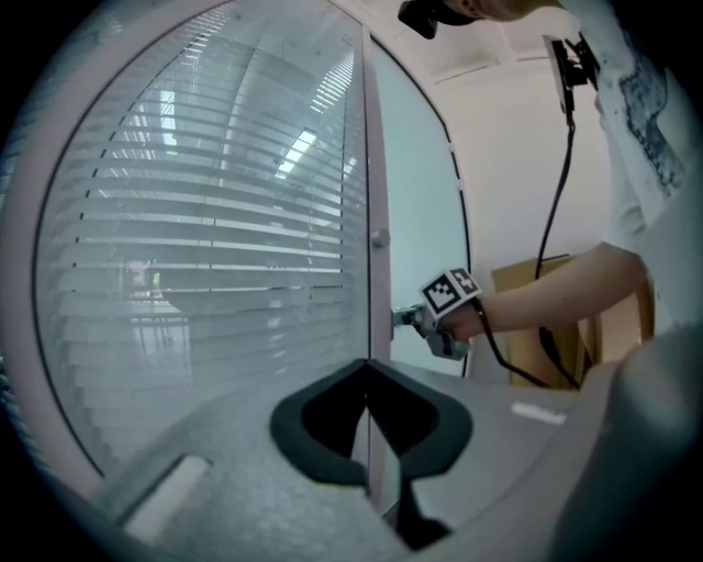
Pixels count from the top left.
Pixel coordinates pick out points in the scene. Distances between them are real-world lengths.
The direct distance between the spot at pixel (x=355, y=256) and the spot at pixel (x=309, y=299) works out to 0.085 m.
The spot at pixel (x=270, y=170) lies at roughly 0.146 m from the camera.
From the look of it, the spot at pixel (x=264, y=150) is 0.139 m from the camera.
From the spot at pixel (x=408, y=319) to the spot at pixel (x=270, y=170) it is 0.334 m.
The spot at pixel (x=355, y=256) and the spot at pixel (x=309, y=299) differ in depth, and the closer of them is the spot at pixel (x=309, y=299).
